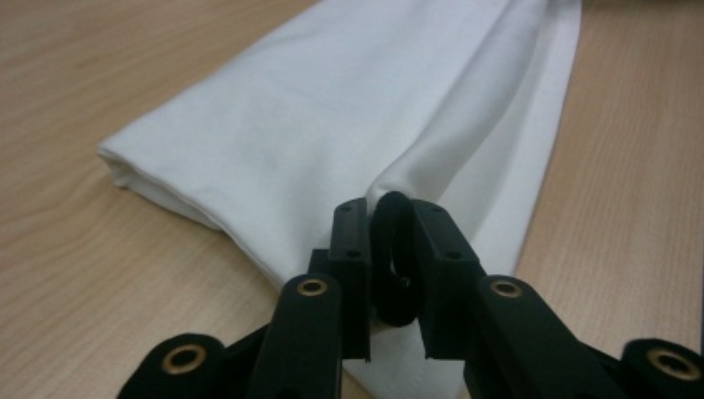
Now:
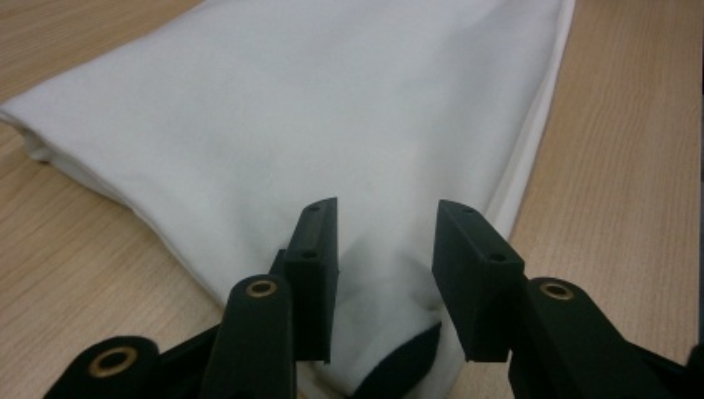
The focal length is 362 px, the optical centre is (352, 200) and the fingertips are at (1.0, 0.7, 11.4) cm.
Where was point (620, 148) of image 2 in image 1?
[627, 166]
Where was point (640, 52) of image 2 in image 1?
[647, 77]
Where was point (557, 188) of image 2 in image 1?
[568, 202]
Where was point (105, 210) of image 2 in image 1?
[176, 224]
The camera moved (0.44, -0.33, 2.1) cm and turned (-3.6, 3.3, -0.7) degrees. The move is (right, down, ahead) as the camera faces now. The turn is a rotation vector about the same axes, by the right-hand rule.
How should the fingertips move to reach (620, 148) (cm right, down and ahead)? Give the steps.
In image 1: (627, 166)
Lens distortion: small
Corrected for the turn = (627, 166) rotated by (3.6, -3.3, 0.7) degrees = (598, 148)
Parallax in x = 598 - 620 = -22 px
Pixels from centre = 598 - 352 = 246 px
Depth = (focal length · move right - pixels from centre · move ahead) / parallax = (362 · 0.44 - 246 · 2.1) / (-22) = (159.28 - 516.6) / (-22) = -357.32 / (-22) = 16.2 cm
Right of the camera = (x - centre x) · depth / focal length = (620 - 352) · 16.2 / 362 = 12.0 cm
Down from the camera = (y - centre y) · depth / focal length = (148 - 200) · 16.2 / 362 = -2.3 cm
Offset = (right, down, depth) - fingertips = (12.0, -2.3, 16.2) - (1.0, 0.7, 11.4) = (11.0, -3.0, 4.8) cm
Between the fingers? no
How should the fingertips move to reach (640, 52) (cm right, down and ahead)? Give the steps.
In image 1: (647, 77)
Lens distortion: small
Corrected for the turn = (647, 77) rotated by (3.6, -3.3, 0.7) degrees = (622, 61)
Parallax in x = 622 - 640 = -18 px
Pixels from centre = 622 - 352 = 270 px
Depth = (focal length · move right - pixels from centre · move ahead) / parallax = (362 · 0.44 - 270 · 2.1) / (-18) = (159.28 - 567) / (-18) = -407.72 / (-18) = 22.7 cm
Right of the camera ≈ 18.3 cm
Down from the camera ≈ -9.4 cm
Offset = (right, down, depth) - fingertips = (18.3, -9.4, 22.7) - (1.0, 0.7, 11.4) = (17.3, -10.1, 11.3) cm
Between the fingers? no
